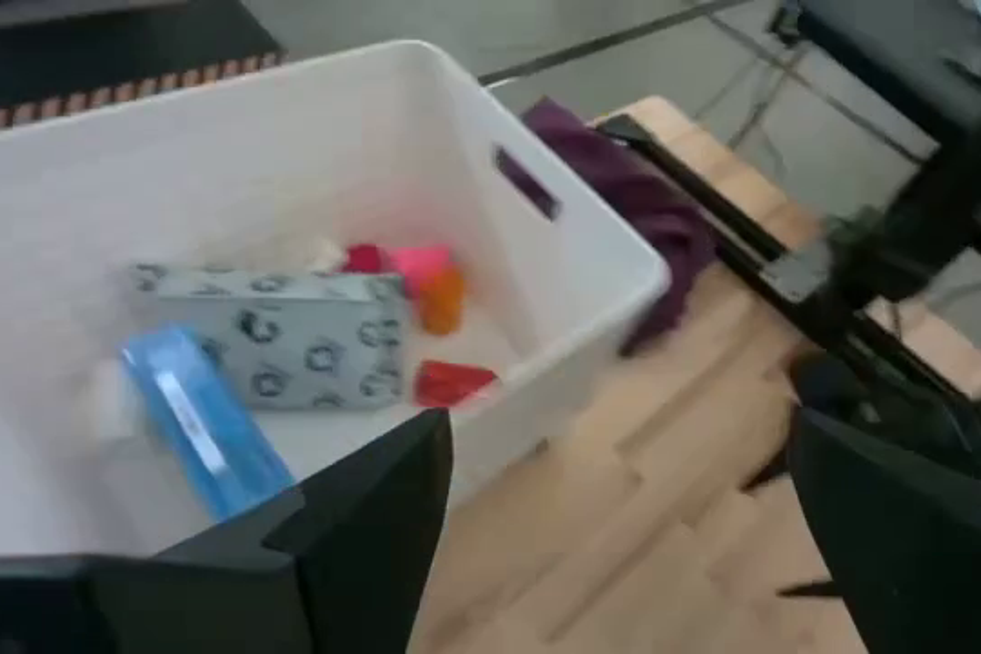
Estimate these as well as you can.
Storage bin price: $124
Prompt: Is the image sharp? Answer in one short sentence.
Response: No, the image is rather blurry.

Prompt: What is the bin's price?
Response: $124

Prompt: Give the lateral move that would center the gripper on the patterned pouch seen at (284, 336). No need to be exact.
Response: left: 236 mm

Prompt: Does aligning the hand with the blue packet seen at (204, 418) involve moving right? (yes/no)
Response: no

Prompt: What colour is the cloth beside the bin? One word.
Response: Purple

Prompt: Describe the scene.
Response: A white plastic bin holding several colourful items, including a blue packet and a grey patterned package, sits on a light wooden surface. Dark gripper fingers reach in from the bottom of the view. A purple cloth and some black equipment are to the right of the bin.

